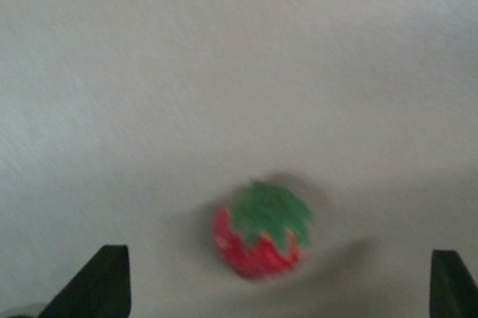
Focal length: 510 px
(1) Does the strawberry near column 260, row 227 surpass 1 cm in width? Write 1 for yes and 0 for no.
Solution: 1
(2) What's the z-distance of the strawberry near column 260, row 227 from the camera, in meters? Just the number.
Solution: 0.171
